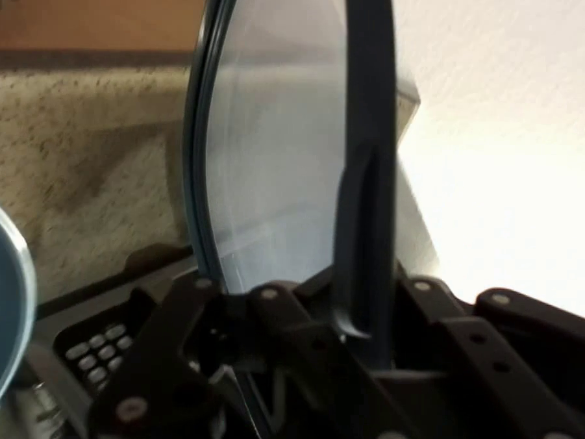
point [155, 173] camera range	18 inches
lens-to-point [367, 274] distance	5 inches
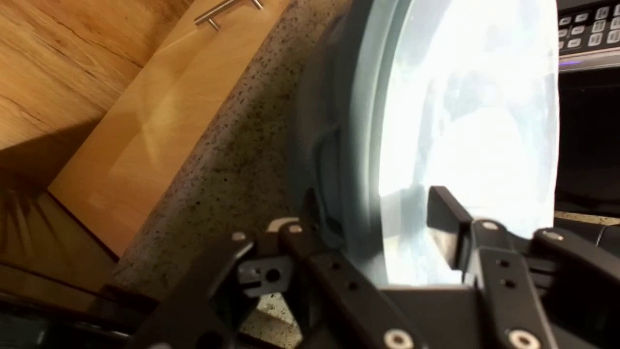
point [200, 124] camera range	15 inches
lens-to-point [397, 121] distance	6 inches
